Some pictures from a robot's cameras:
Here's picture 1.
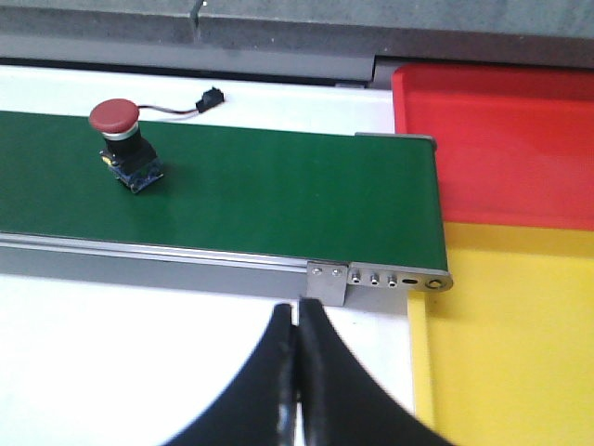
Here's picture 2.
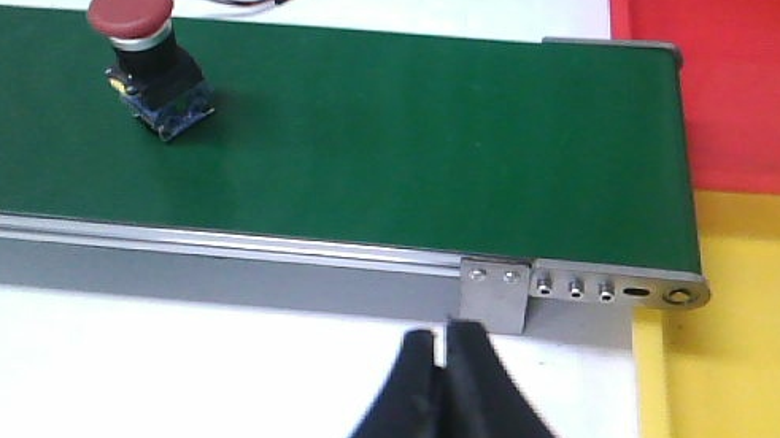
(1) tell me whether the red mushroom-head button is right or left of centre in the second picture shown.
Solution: left
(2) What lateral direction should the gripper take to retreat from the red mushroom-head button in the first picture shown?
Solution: right
